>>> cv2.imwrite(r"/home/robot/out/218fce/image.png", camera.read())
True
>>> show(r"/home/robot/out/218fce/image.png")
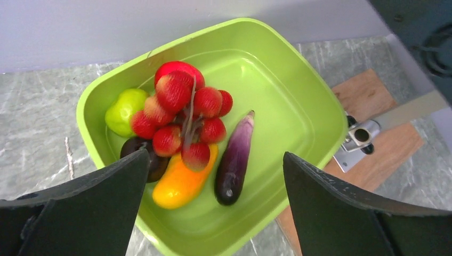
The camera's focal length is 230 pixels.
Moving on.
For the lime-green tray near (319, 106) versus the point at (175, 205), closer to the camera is the point at (175, 205).
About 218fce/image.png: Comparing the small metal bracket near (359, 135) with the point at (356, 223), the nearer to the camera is the point at (356, 223).
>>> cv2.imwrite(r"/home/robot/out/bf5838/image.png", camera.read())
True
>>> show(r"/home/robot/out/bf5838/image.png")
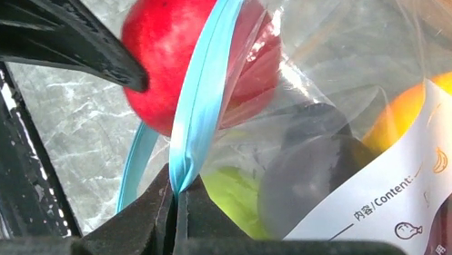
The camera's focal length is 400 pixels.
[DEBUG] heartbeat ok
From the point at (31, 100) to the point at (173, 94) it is 27.0 cm.
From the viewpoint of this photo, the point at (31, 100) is 37.1 cm away.
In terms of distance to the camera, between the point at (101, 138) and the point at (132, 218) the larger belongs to the point at (101, 138).
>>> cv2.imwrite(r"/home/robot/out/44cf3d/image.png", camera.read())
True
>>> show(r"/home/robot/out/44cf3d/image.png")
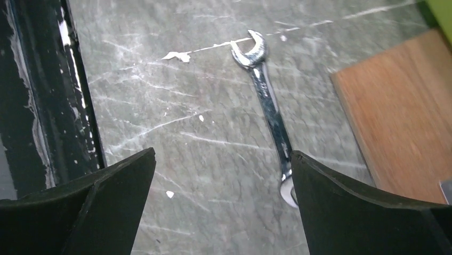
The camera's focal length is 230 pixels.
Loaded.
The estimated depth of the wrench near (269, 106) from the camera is 28.6 cm.
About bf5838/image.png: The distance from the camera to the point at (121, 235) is 7.9 cm.
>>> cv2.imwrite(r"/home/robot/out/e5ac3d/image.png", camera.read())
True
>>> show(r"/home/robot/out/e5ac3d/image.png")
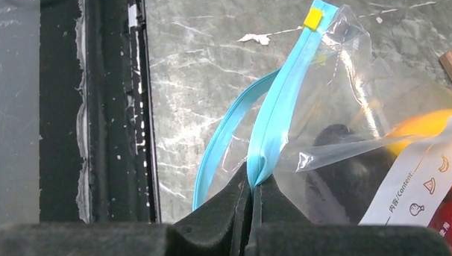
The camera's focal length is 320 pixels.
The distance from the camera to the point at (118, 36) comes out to 38.7 cm.
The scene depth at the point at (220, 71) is 35.0 cm.
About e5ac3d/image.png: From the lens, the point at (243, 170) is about 13.0 cm away.
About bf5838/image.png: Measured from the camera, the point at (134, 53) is 16.1 cm away.
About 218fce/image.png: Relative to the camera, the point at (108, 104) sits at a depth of 32.0 cm.
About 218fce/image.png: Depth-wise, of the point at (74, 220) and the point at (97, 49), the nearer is the point at (74, 220).
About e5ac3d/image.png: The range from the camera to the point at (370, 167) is 17.3 cm.
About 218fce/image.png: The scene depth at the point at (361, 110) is 51.8 cm.
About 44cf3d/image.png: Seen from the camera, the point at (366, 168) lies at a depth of 28.9 cm.
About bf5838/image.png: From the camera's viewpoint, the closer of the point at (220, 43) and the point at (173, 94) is the point at (220, 43).
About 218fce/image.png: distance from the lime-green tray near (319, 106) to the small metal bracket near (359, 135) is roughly 9.5 cm
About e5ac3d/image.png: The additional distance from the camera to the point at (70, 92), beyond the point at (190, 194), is 5.3 cm.
